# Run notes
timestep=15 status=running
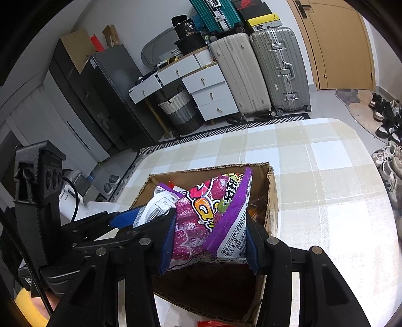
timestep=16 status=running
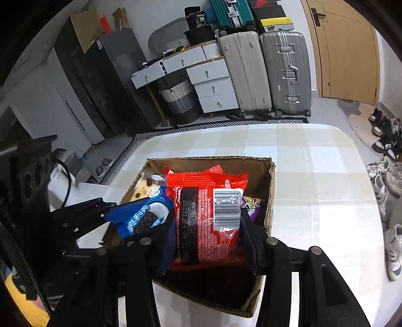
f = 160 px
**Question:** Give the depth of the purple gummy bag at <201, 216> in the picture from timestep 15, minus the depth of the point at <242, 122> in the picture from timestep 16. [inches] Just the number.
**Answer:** -49.1

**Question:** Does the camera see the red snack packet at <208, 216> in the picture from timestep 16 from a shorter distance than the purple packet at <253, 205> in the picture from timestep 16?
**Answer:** Yes.

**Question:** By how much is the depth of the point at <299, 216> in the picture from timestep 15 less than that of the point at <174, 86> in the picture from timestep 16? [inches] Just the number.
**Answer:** 45.8

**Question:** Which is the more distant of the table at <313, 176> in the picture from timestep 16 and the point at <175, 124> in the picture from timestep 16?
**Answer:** point at <175, 124> in the picture from timestep 16

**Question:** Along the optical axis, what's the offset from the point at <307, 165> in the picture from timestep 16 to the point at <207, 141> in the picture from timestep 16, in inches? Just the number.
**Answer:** 6.0

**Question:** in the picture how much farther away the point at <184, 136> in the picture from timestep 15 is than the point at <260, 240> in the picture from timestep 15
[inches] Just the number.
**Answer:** 64.6

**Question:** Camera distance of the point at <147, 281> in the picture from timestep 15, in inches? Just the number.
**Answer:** 1.9

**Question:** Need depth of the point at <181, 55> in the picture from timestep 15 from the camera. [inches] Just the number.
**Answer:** 45.8

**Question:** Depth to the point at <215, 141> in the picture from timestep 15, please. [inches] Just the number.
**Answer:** 17.1

